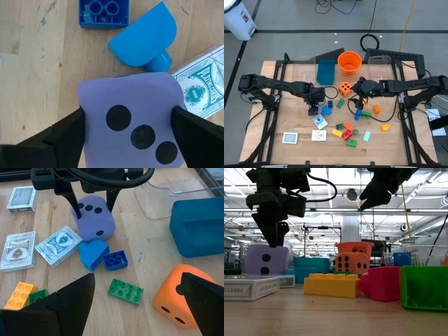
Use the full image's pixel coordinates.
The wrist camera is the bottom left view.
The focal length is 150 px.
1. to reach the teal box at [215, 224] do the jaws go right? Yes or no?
yes
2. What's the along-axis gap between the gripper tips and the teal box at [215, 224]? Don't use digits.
twelve inches
